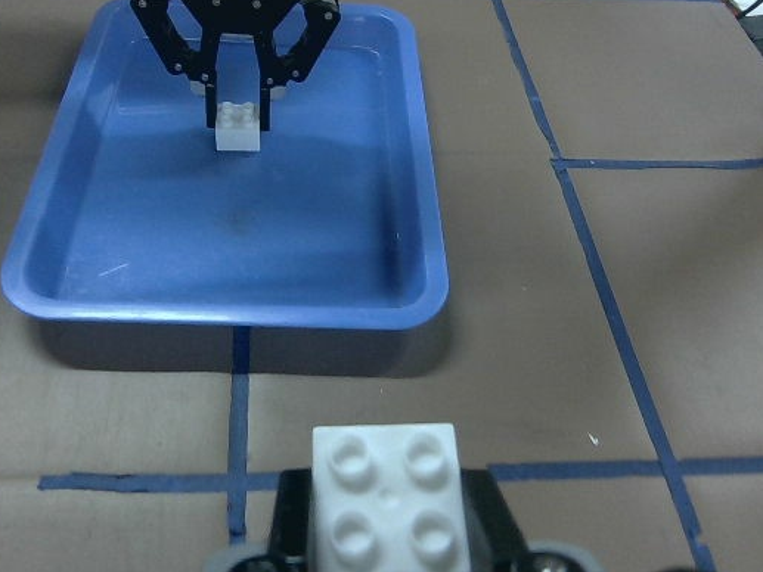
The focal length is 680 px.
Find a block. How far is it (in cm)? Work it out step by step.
Position in the image: (388, 525)
Edges: (313, 511), (462, 507)
Apparent size = √((462 − 313)² + (511 − 507)²) = 149 px
Actual size ≈ 3.0 cm
Depth = focal length × actual size ÷ apparent size = 680 × 3.0 ÷ 149 = 13.7 cm
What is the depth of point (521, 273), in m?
0.463
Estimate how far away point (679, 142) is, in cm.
55.9
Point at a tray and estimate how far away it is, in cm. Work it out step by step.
Position in the image: (146, 226)
Edges: (43, 157), (431, 169)
Apparent size = √((431 − 43)² + (169 − 157)²) = 388 px
Actual size ≈ 26.4 cm
Depth = focal length × actual size ÷ apparent size = 680 × 26.4 ÷ 388 = 46.3 cm
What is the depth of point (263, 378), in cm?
40.1
